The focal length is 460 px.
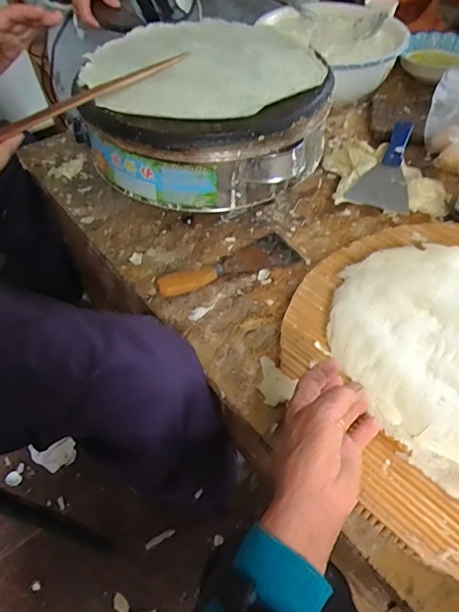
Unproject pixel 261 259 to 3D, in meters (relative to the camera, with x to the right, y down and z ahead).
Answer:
(0.044, -0.065, 0.638)

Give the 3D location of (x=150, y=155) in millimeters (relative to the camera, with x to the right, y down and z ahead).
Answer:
(-105, -200, 613)

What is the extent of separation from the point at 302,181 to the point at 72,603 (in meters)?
0.823

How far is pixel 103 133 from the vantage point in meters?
0.628

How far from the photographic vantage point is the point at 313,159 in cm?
72.0

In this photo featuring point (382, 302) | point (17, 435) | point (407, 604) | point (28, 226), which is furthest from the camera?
point (28, 226)

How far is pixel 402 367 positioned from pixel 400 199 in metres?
0.324

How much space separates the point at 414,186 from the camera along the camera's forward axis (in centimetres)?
70.6

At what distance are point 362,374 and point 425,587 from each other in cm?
19.2

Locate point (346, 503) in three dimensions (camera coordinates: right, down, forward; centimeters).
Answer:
(8.8, 14.9, 34.9)

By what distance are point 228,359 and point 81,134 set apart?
461 mm

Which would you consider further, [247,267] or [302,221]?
[302,221]

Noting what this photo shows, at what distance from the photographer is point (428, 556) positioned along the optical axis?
0.381 meters

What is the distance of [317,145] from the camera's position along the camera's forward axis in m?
0.716

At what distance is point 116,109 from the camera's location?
608 mm

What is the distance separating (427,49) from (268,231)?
692 mm

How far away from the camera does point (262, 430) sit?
1.548ft

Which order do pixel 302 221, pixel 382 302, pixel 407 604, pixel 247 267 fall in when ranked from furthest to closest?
1. pixel 302 221
2. pixel 247 267
3. pixel 382 302
4. pixel 407 604

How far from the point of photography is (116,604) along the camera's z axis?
2.624ft

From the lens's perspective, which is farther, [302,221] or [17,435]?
[302,221]

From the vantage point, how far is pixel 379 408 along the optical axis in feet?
1.502

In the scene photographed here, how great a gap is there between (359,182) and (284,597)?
0.590 meters

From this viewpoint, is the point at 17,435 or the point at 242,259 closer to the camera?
the point at 17,435
